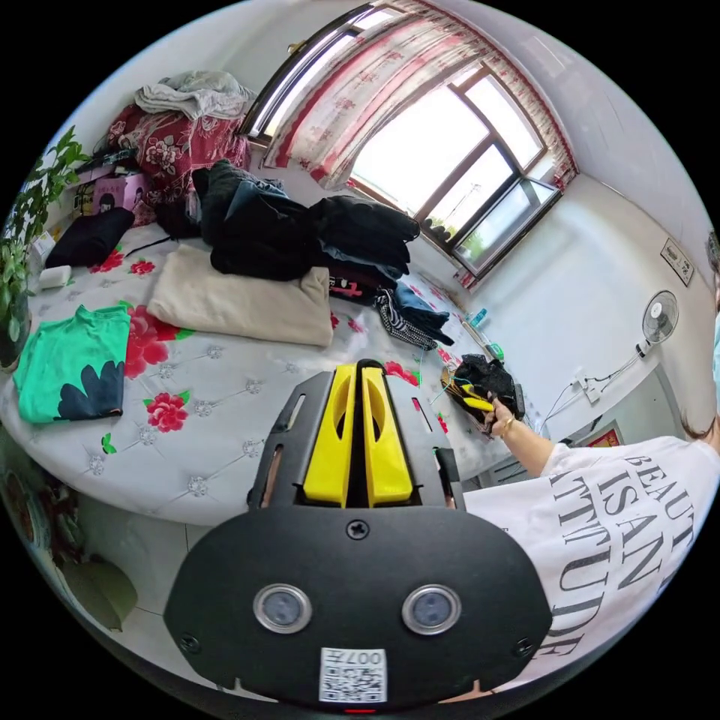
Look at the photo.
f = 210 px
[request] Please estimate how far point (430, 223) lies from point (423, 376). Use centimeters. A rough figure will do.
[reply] Around 212 centimeters.
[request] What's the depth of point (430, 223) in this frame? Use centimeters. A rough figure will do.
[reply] It's about 207 centimeters away.
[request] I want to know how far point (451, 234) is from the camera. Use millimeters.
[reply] 2172 millimeters from the camera.
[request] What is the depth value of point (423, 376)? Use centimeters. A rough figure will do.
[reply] It's about 95 centimeters away.
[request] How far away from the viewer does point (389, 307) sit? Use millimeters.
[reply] Depth: 1011 millimeters.
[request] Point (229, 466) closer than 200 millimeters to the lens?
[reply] No.
